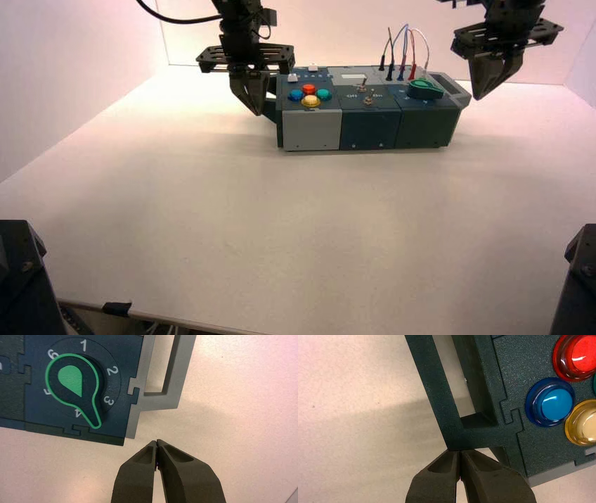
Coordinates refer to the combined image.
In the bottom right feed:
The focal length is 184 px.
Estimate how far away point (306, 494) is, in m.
0.214
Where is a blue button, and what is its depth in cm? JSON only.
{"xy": [551, 402], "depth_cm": 11.2}
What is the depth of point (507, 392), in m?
0.115
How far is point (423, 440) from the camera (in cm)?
21.0
